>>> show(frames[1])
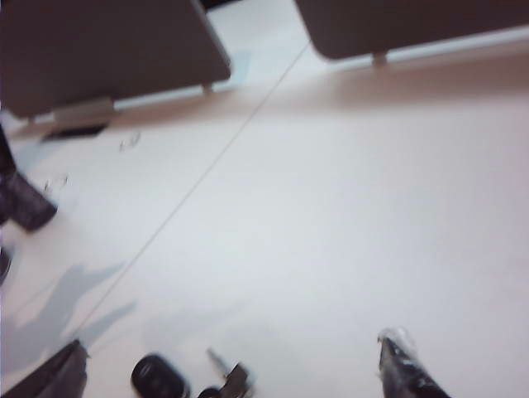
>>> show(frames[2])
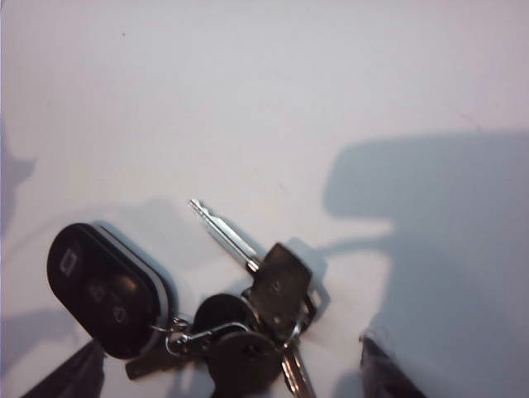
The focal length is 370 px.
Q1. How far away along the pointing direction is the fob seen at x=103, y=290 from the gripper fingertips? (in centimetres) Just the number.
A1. 4.5

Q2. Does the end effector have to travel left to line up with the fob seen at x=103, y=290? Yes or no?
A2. Yes.

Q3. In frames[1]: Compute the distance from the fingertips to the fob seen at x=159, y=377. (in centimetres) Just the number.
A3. 28.1

